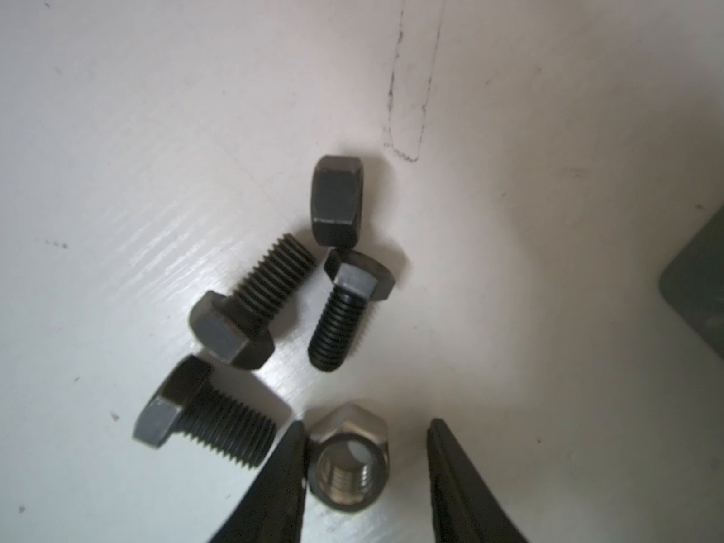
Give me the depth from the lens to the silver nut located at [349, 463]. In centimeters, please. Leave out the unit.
9.5
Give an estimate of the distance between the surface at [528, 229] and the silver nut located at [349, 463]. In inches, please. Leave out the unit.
3.5
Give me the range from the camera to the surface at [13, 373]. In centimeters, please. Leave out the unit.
9.7
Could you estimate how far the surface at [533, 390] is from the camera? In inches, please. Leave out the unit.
4.0
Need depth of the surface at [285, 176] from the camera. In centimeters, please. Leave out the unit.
9.6
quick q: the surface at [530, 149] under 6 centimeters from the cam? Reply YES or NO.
NO.
